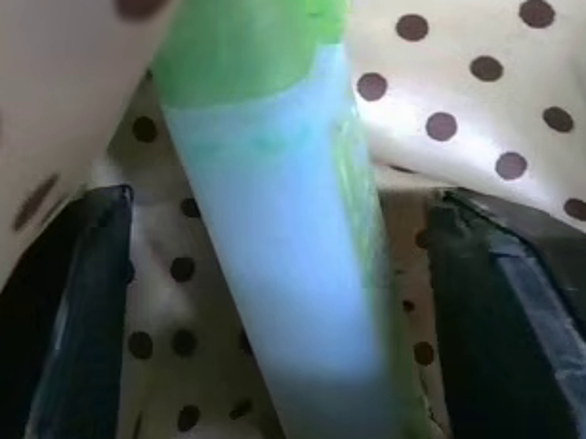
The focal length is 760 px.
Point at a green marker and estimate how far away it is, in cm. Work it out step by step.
Position in the image: (283, 174)
Edge pixels: (185, 168), (365, 139)
Apparent size = √((365 − 185)² + (168 − 139)²) = 182 px
True size ≈ 2.1 cm
Depth = focal length × true size ÷ apparent size = 760 × 2.1 ÷ 182 = 8.8 cm
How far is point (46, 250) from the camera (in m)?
0.076
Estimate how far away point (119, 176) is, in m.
0.105
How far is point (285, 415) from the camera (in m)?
0.099
